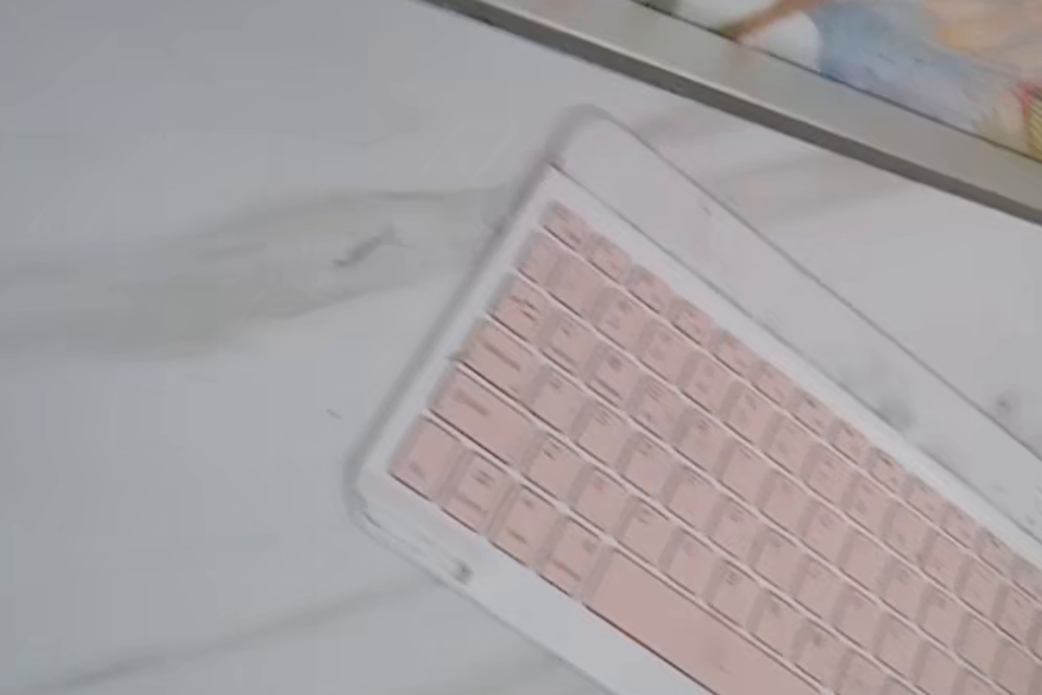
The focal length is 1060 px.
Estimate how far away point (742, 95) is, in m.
0.390
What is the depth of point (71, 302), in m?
0.273
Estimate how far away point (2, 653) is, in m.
0.249
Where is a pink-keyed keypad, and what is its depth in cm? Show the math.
Position in the image: (612, 437)
Opposite edges: (684, 674), (854, 426)
Span in the image = √((854 − 684)² + (674 − 426)²) = 301 px
Real span ≈ 9.8 cm
Distance = focal length × real span ÷ span in the image = 1060 × 9.8 ÷ 301 = 34.5 cm
